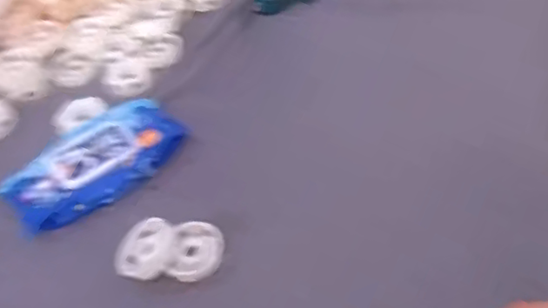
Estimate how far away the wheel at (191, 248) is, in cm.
64.9
